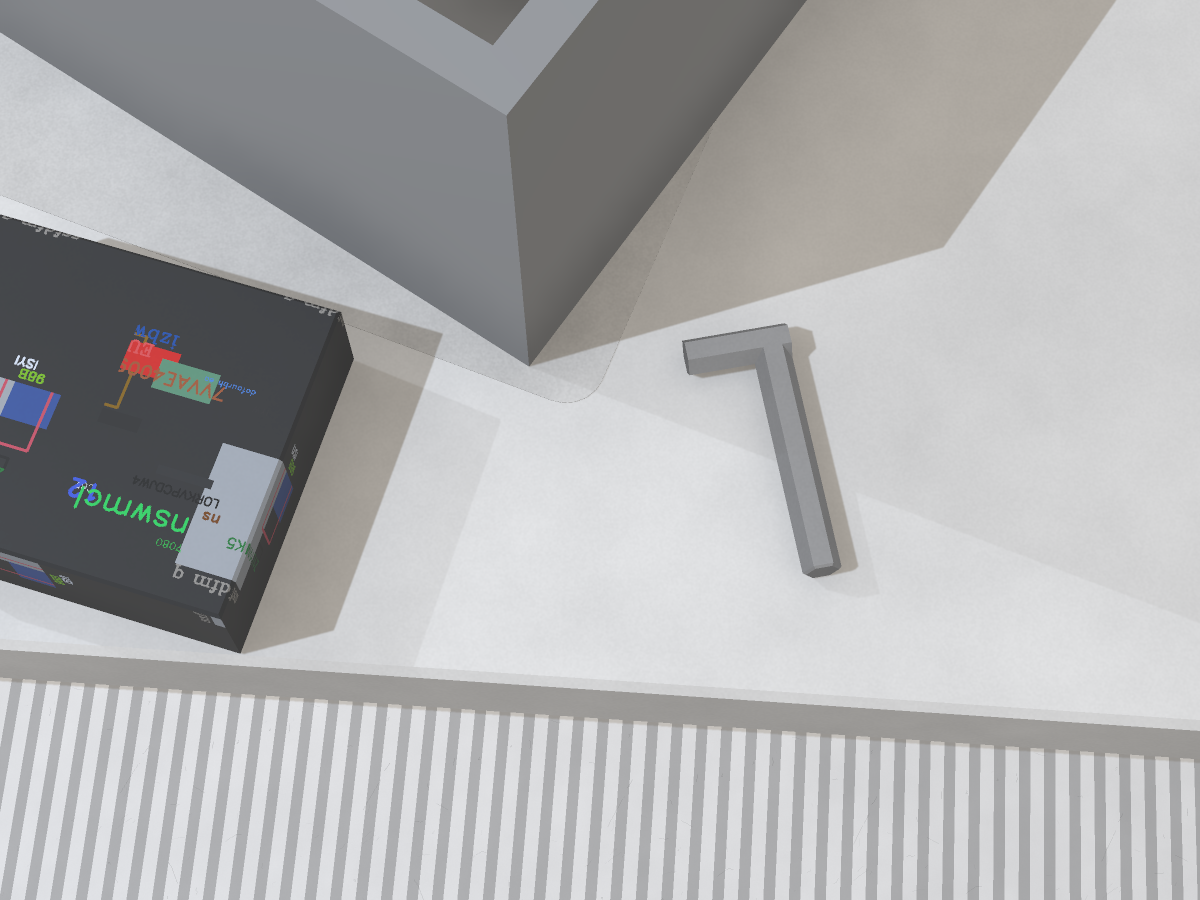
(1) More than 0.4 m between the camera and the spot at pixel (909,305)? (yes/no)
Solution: yes
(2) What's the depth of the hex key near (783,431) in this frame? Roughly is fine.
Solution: 0.52 m
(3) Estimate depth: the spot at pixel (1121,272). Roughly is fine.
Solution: 0.54 m
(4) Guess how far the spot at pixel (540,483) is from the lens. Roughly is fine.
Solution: 0.52 m
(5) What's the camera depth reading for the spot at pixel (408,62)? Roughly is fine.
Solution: 0.43 m
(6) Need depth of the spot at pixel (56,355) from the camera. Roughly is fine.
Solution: 0.50 m
